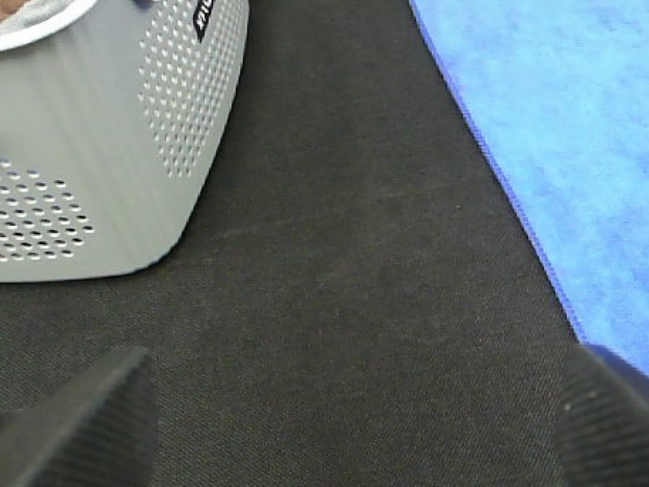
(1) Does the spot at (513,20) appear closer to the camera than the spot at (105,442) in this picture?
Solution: no
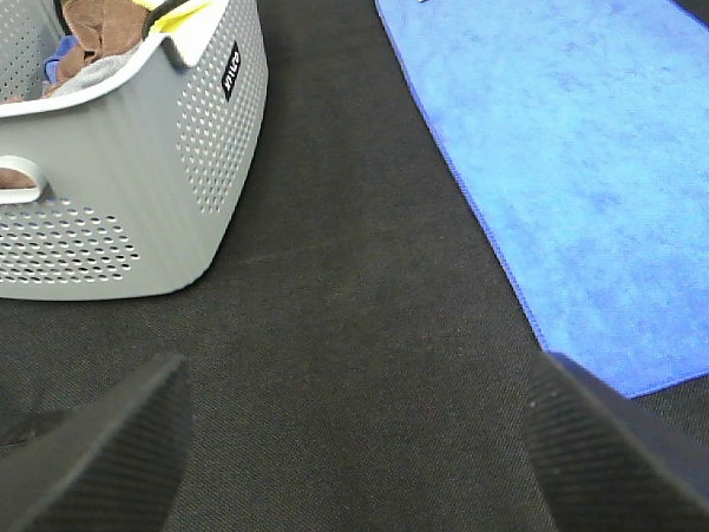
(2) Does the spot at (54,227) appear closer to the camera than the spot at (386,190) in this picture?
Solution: yes
